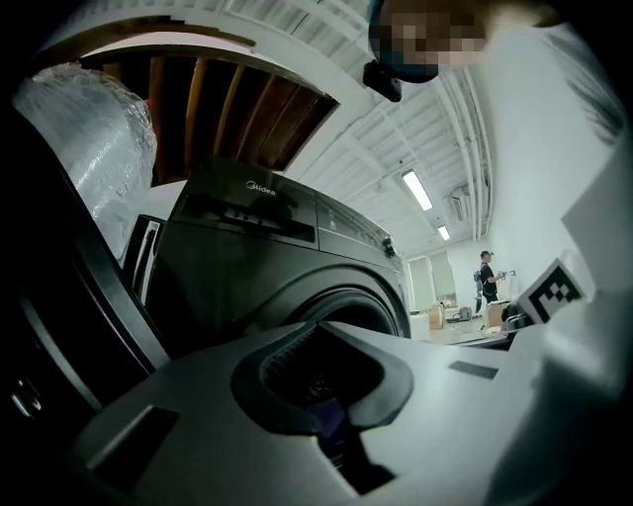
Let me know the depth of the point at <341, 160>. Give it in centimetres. 202.2 cm
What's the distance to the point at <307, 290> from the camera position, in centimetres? 20.8 cm
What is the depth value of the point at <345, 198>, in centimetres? 281.8 cm
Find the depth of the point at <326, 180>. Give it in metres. 2.401 m
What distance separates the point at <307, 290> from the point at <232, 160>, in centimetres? 23.5 cm
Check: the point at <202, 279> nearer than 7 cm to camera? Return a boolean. false
